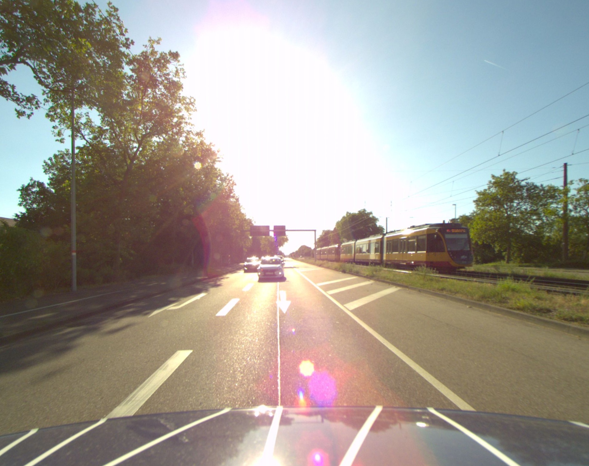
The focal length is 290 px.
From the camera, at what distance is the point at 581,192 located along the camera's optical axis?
3096 cm

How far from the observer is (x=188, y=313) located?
8640mm

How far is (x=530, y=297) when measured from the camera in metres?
8.50

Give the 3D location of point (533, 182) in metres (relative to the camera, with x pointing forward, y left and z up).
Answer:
(42.33, -32.13, 6.61)

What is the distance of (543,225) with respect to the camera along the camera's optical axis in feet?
136

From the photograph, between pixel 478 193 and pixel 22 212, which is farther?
pixel 478 193

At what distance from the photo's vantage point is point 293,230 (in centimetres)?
5337

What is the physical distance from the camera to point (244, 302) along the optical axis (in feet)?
34.0

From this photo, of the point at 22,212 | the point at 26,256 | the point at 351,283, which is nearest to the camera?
the point at 26,256

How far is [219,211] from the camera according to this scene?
32943 mm

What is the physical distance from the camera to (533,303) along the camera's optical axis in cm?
773

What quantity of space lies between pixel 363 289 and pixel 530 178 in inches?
1618

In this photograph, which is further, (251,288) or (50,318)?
(251,288)

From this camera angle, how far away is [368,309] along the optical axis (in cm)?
864

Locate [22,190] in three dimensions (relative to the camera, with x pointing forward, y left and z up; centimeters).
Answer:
(3575, 3435, 523)

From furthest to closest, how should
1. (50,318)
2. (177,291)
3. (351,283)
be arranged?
(351,283) > (177,291) > (50,318)

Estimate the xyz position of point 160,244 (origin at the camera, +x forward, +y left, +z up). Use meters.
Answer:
(27.86, 13.16, -1.14)

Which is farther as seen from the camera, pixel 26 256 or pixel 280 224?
pixel 280 224

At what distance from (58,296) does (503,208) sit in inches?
2095

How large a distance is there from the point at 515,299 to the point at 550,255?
4210cm

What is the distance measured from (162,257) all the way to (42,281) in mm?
11875

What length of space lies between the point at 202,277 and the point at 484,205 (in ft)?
133

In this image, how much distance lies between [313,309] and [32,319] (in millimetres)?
7648
